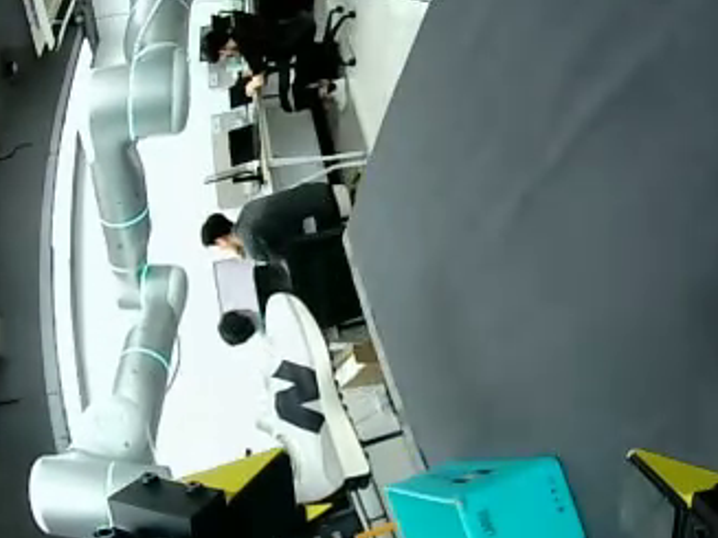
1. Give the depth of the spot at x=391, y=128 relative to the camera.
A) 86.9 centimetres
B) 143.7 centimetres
A
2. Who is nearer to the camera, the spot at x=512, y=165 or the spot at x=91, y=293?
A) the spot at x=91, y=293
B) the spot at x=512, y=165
B
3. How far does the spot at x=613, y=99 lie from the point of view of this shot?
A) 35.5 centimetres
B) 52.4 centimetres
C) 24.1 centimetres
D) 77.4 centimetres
A
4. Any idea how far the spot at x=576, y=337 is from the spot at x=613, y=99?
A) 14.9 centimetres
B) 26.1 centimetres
B
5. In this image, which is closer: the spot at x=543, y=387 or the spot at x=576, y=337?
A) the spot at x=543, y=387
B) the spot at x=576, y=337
B
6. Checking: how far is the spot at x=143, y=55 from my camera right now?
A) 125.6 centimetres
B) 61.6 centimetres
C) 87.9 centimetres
B
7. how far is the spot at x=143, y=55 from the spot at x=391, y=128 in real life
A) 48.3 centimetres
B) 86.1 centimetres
A
